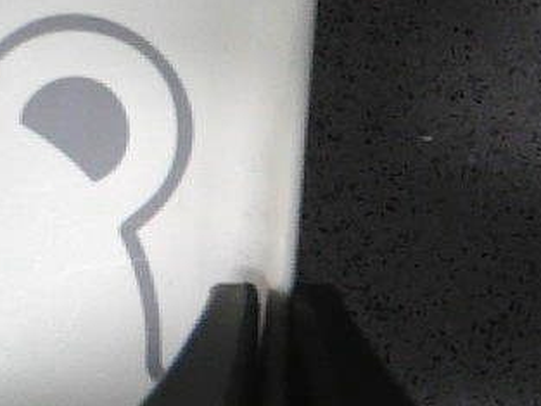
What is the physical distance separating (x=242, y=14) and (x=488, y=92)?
0.116 m

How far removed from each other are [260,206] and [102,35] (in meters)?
0.038

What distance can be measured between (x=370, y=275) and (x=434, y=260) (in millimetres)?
18

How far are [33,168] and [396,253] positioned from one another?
12.1 centimetres

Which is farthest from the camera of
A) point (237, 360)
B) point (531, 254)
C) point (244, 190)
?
point (531, 254)

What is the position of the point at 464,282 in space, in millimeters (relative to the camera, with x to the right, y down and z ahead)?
(52, 21, 233)

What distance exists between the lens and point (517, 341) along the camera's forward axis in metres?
0.232

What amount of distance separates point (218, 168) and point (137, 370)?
0.113 feet

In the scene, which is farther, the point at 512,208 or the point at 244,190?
the point at 512,208

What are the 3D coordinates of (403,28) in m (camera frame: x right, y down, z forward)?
(0.037, -0.049, 0.237)

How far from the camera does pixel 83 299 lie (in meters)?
0.138

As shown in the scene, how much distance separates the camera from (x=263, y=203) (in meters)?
0.138

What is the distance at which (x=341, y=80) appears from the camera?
23.7cm

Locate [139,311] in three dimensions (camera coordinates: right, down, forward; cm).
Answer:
(-2.1, 1.7, 13.9)

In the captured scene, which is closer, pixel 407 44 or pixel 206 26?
pixel 206 26

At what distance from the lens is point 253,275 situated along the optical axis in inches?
5.43

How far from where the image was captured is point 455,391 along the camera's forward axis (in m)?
0.231

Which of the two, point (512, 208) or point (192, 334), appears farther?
point (512, 208)

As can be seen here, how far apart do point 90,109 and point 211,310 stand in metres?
0.047

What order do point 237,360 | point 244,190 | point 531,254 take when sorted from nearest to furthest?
point 237,360 → point 244,190 → point 531,254

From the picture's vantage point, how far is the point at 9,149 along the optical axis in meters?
0.138

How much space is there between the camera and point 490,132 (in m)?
0.234

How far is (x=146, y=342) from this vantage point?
139mm
